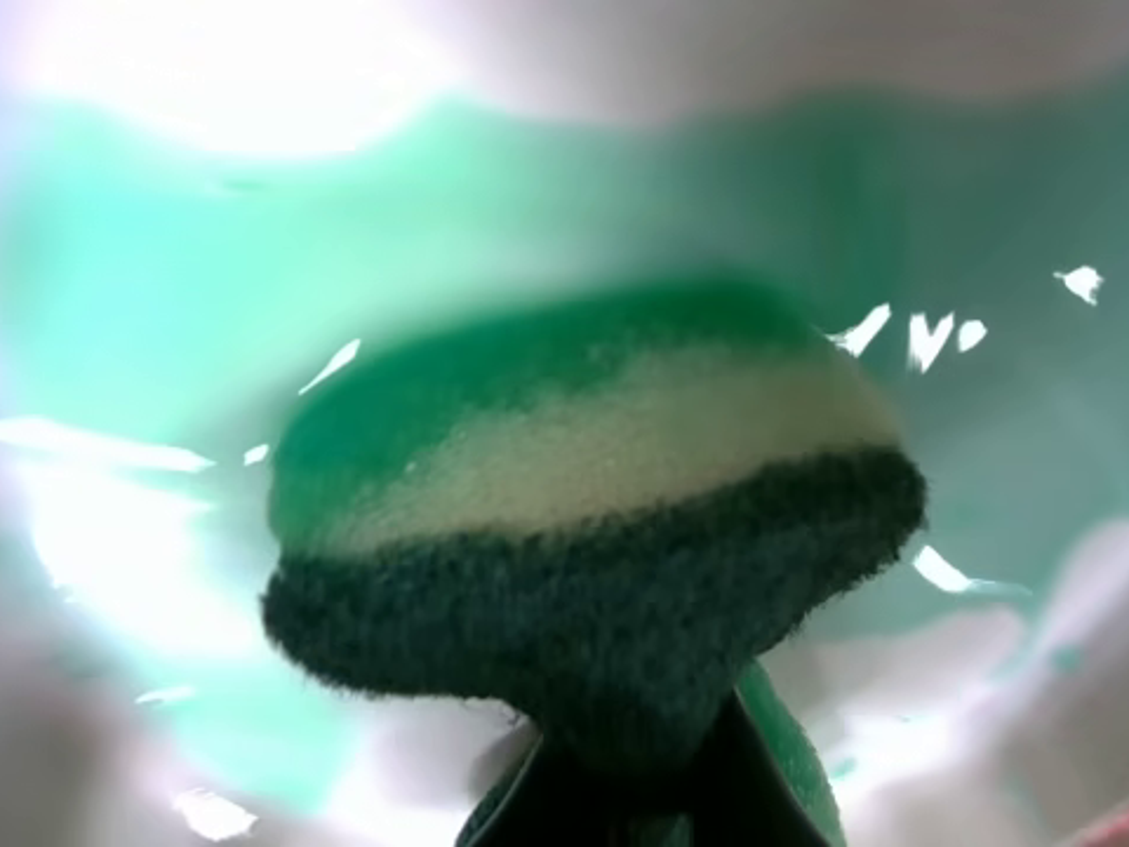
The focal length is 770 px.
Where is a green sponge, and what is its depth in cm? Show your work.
Position in the image: (600, 478)
Edge pixels: (409, 344), (740, 682)
Span in the image = sqrt((740 - 409)^2 + (682 - 344)^2) = 473 px
Real span: about 4.5 cm
Depth = focal length * real span / span in the image = 770 * 4.5 / 473 = 7.3 cm
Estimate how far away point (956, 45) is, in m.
0.066
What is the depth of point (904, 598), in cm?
10.8
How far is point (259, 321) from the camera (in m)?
0.066
